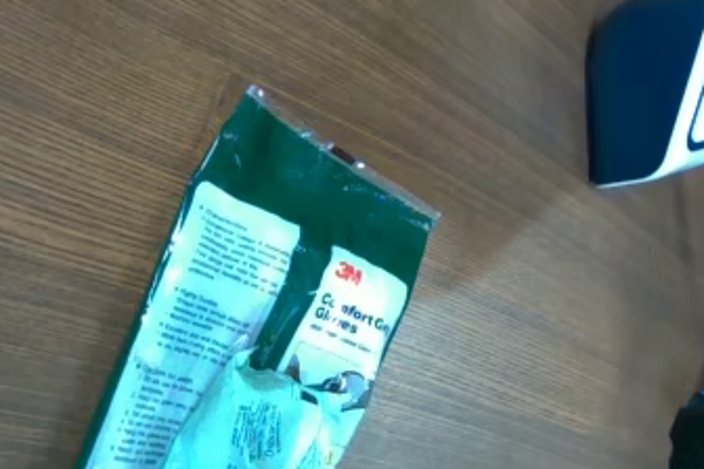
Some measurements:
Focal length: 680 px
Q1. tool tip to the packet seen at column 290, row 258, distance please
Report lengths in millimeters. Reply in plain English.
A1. Measured at the fingertips, my distance to the packet seen at column 290, row 258 is 208 mm.

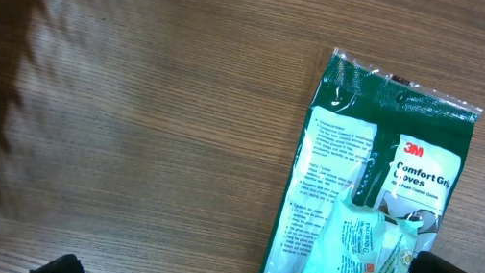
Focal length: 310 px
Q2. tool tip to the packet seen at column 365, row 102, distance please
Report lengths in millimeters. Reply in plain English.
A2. Measured at the fingertips, my distance to the packet seen at column 365, row 102 is 193 mm.

